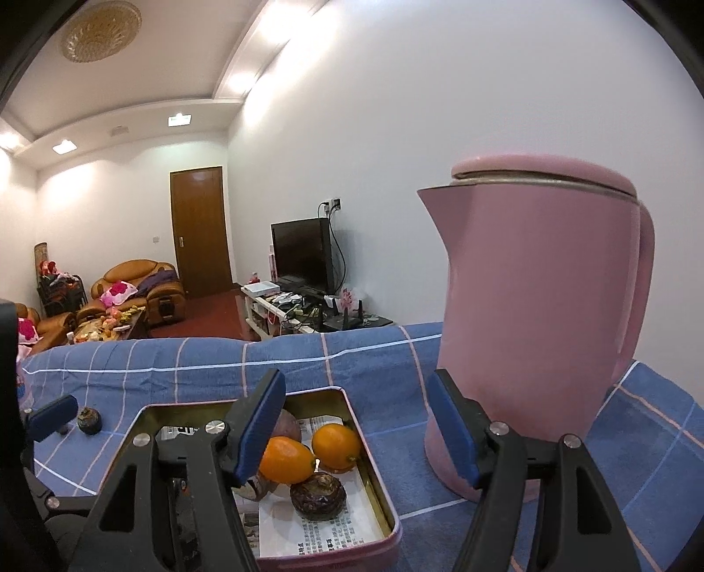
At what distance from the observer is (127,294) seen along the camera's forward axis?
2435 mm

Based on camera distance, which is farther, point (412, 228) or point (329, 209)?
point (329, 209)

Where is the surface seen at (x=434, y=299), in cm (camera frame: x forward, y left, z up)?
(116.6, -35.3, 1.6)

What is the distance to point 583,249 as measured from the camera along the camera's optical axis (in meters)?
0.08

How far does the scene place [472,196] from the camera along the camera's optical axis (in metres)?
0.11

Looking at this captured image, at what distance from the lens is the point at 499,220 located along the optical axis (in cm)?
10.1

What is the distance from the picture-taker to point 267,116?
2.19 m

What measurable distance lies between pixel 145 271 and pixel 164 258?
0.52m

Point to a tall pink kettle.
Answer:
[540,325]

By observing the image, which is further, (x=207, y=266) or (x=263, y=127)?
(x=207, y=266)

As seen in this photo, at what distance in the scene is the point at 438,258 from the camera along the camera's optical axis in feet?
3.62

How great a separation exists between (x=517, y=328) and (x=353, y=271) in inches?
58.98

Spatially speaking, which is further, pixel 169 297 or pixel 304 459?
pixel 169 297

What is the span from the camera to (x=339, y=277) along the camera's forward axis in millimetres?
1669

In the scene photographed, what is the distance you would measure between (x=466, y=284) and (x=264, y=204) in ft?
9.20

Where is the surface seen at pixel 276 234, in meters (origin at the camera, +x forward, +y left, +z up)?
(1.966, 0.595, 0.521)

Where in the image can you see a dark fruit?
(89, 420)

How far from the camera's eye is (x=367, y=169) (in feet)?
4.29

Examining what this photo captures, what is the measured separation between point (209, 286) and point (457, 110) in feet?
13.79
